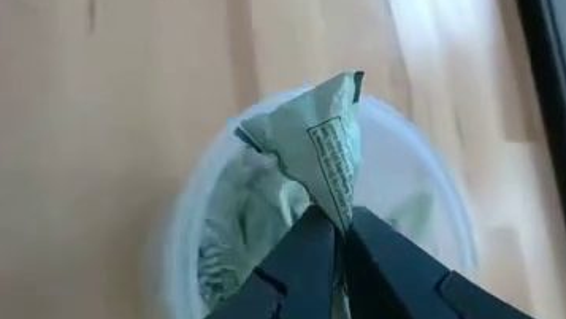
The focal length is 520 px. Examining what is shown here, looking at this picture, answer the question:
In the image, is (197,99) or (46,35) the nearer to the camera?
(46,35)

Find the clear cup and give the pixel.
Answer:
(191, 237)

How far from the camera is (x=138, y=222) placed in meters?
0.206

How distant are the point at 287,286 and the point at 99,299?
144 mm

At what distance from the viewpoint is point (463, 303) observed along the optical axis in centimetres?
6.5

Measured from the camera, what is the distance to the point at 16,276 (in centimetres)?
18.1

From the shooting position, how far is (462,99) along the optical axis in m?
0.322

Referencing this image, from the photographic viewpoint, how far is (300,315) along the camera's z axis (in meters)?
0.063

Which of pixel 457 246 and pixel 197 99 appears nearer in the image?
pixel 457 246

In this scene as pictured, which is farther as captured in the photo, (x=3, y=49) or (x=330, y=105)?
(x=3, y=49)

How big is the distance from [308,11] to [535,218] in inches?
7.88

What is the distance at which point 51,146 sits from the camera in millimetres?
196

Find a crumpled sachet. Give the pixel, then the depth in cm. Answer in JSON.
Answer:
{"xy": [332, 200], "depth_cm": 10.1}

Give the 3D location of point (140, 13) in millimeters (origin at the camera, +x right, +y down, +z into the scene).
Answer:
(-62, -64, 226)

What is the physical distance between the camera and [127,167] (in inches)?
8.22

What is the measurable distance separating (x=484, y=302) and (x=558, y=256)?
0.317m

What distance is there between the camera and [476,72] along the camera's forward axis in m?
0.336

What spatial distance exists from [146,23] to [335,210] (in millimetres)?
160

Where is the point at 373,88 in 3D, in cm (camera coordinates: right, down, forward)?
(5.1, -4.0, 28.7)
